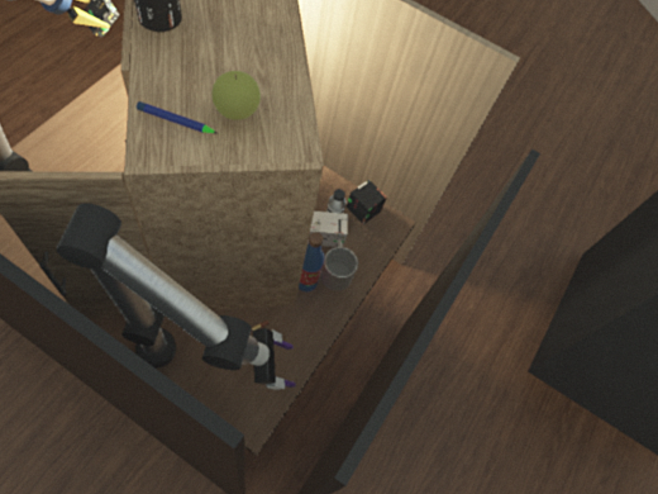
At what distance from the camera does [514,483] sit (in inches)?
72.96

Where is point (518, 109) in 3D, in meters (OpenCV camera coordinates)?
(0.921, -0.668, 2.680)

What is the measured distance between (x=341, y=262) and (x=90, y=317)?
2.069 feet

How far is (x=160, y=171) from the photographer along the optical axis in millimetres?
833

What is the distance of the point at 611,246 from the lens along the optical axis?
78.99 inches

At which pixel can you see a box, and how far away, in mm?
(101,13), 1338 mm

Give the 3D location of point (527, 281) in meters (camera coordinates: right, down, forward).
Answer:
(0.800, 0.141, 2.229)

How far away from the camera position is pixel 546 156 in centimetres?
256.1

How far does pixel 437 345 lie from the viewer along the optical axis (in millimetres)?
2048

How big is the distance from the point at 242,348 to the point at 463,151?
3.053ft

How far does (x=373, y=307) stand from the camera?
2.09 metres

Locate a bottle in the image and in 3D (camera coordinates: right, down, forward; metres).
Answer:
[311,264], at (-0.040, 0.040, 1.274)

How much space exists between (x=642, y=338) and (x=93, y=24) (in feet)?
5.48

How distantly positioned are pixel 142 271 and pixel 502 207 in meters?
0.68

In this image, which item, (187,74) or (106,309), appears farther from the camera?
(106,309)

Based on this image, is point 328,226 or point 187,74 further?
point 328,226

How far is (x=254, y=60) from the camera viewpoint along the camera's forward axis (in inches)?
38.14

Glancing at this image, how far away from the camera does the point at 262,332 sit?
107.0 centimetres

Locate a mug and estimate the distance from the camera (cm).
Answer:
(339, 266), 144.6 cm
